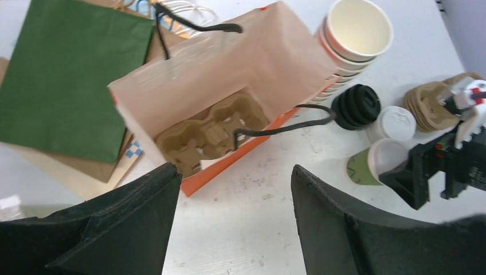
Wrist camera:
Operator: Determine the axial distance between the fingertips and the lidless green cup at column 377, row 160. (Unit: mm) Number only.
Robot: 167
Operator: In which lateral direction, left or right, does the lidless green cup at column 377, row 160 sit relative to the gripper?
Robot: right
